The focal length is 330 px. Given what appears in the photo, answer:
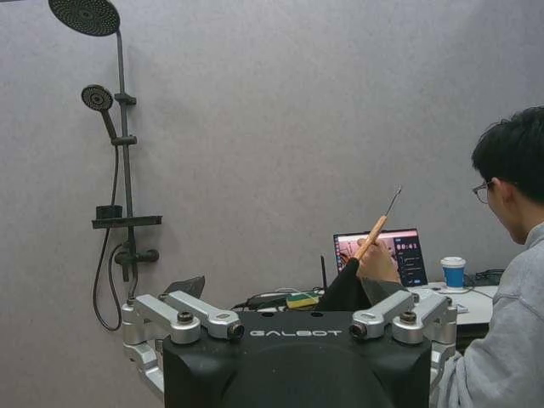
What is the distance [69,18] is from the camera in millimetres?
1195

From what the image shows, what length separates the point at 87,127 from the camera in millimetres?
1539

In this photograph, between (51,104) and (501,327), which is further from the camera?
(51,104)

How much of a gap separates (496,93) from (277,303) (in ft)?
4.400

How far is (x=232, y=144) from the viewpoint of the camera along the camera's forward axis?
1520 mm

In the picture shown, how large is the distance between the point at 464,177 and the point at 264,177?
2.947 feet

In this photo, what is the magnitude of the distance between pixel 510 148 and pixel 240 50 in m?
1.233

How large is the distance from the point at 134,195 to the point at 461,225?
1494mm

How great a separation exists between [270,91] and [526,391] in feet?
4.458

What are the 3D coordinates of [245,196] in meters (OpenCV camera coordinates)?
(-0.106, -0.044, 1.518)

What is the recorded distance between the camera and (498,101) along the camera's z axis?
58.40 inches

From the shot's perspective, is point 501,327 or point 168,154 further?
point 168,154

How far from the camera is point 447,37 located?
1.490 m

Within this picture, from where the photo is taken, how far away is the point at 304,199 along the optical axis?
4.953ft

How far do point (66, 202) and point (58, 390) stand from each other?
0.877 meters

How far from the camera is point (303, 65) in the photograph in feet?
4.955

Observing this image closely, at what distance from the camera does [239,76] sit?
1.519 meters

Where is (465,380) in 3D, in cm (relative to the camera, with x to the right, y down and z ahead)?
(30.8, 27.2, 51.7)

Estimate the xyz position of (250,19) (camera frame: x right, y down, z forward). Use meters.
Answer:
(-0.084, -0.856, 1.517)

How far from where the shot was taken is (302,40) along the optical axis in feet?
4.955
